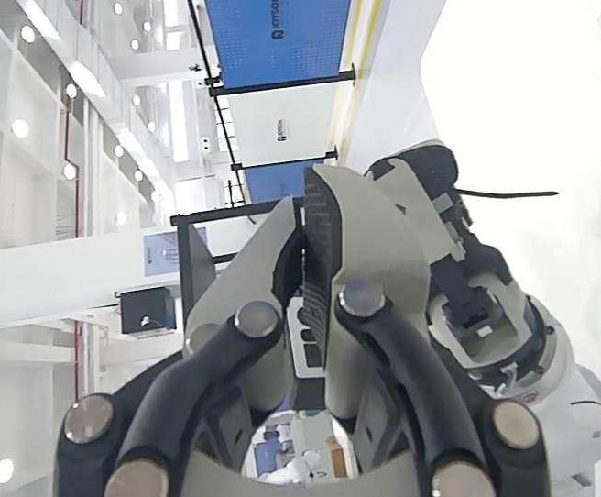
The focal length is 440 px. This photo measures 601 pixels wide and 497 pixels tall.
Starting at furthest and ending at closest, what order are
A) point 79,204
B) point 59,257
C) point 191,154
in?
point 191,154 > point 79,204 > point 59,257

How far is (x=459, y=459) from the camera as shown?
0.067 m

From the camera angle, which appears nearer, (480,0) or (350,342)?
(350,342)

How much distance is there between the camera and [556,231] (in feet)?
1.454

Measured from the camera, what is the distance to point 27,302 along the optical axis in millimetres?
2888

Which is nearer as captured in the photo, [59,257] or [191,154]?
[59,257]

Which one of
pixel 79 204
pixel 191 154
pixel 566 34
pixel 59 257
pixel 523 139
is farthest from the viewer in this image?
pixel 191 154

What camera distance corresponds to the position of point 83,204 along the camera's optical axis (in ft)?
13.906

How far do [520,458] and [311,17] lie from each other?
2510 mm

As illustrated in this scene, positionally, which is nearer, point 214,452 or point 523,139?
point 214,452

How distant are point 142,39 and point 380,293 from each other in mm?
5845

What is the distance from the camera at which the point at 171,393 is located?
7.6 cm

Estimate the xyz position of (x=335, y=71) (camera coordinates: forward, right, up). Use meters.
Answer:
(2.695, 0.216, 1.096)

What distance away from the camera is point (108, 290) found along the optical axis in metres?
2.944

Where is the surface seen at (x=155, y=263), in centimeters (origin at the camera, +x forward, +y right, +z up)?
(303.1, -95.5, -10.8)

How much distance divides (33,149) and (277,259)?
4581 millimetres

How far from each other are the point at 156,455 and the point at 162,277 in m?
3.081

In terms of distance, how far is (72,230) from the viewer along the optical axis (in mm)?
4244

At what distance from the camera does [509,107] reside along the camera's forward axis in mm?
474

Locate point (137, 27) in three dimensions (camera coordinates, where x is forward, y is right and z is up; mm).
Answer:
(5048, -1993, 2611)

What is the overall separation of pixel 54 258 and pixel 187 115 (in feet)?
9.313

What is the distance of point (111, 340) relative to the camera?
14.006 ft
